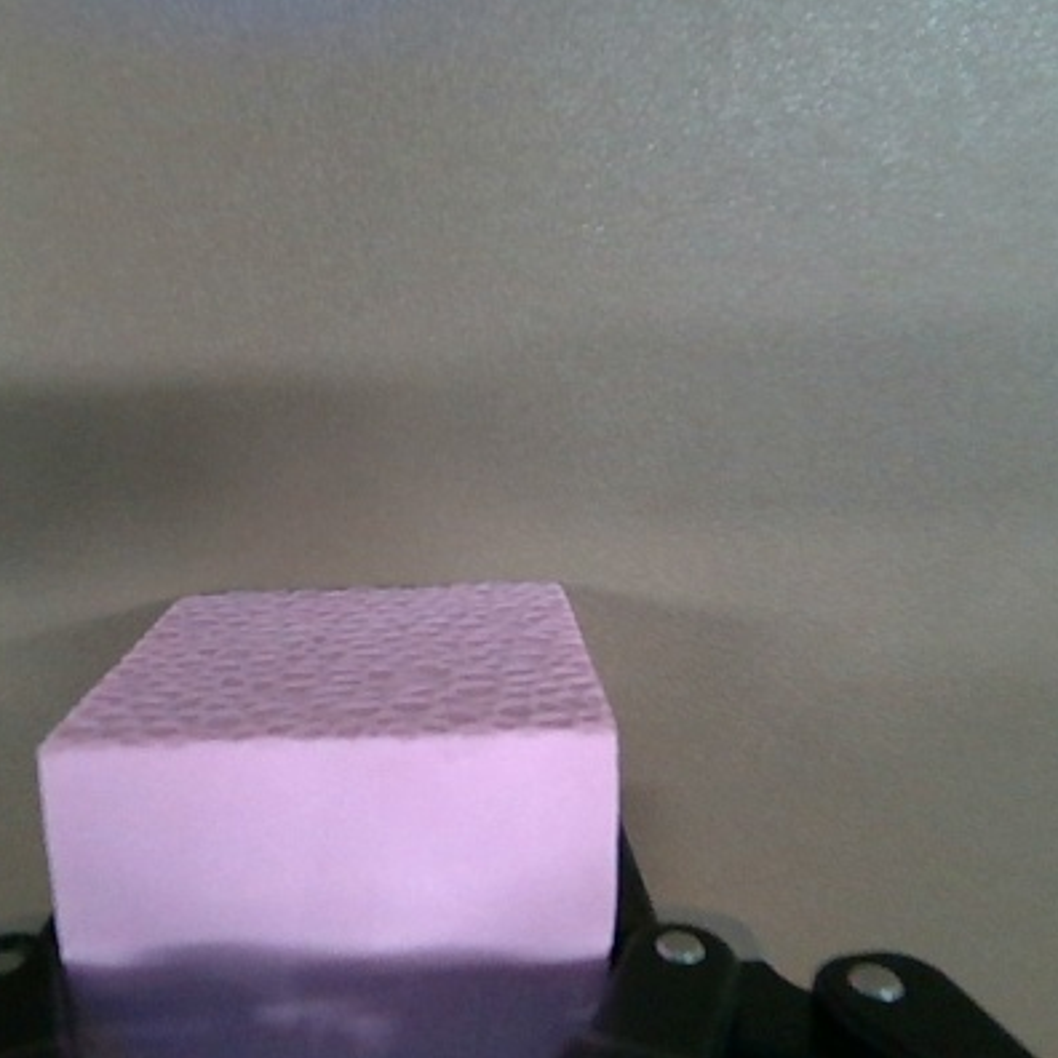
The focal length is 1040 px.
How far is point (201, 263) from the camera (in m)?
0.149
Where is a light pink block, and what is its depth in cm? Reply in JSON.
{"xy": [305, 770], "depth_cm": 10.4}
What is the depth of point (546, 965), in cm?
10.8
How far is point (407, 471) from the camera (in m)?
0.154
